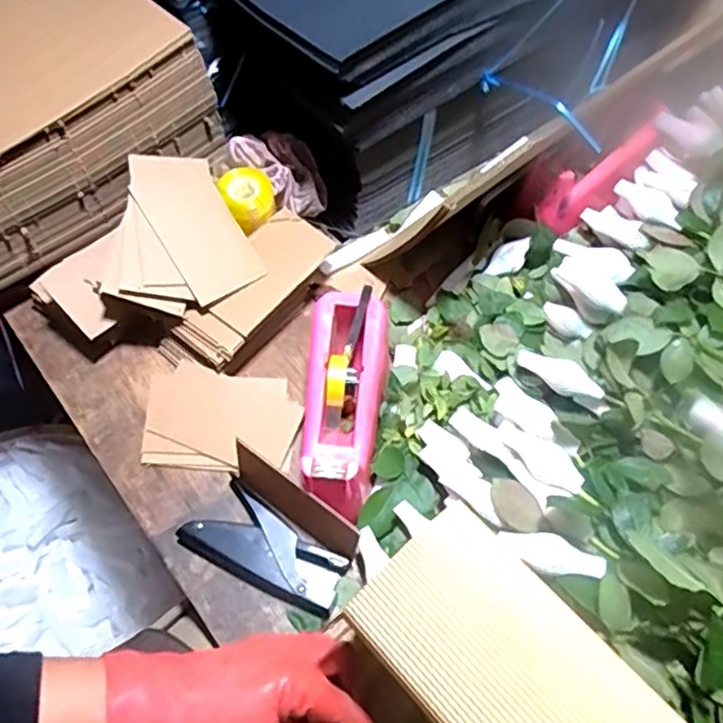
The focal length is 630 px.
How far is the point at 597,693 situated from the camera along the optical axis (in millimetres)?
365

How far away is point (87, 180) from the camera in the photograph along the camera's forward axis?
0.64 metres

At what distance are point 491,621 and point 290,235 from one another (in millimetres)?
443

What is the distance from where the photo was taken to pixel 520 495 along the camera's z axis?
1.742ft

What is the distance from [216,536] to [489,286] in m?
0.38

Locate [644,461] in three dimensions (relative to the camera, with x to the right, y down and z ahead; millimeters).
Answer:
(246, 87, 544)

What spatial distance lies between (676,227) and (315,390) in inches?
16.82

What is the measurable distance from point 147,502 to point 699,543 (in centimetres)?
49.2

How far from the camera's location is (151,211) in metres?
0.61

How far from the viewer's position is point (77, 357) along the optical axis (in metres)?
0.68

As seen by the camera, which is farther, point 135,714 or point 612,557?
point 612,557

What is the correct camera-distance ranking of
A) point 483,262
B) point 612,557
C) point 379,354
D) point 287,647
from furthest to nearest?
point 483,262
point 379,354
point 612,557
point 287,647

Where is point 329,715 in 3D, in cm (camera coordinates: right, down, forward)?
(-2.1, 23.7, 41.8)

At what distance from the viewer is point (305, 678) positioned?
41.2 cm

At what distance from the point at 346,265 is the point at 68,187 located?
0.30m

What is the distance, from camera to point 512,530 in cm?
50.9

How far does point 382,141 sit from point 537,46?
227mm

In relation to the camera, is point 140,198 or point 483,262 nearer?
point 140,198

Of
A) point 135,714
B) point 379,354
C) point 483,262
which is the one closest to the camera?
point 135,714

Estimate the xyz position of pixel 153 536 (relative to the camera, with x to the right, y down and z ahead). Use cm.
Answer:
(-19.4, 16.4, 58.6)

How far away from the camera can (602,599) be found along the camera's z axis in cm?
45.8

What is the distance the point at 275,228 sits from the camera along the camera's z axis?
26.56 inches

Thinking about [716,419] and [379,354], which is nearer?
[716,419]
